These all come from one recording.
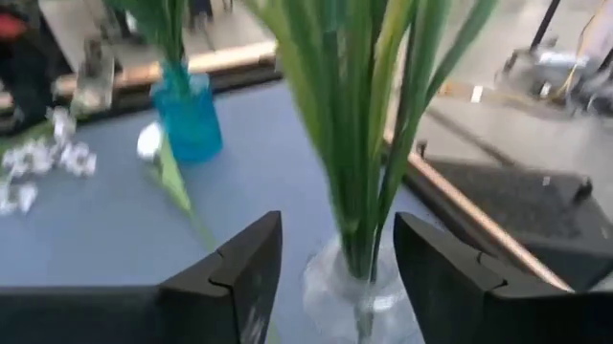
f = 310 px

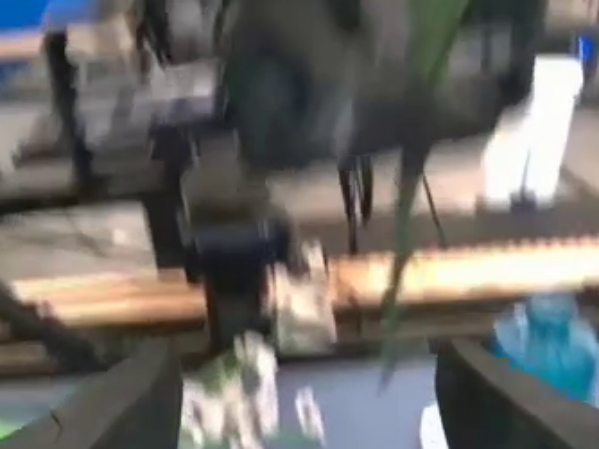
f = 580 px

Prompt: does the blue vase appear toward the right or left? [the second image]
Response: Right.

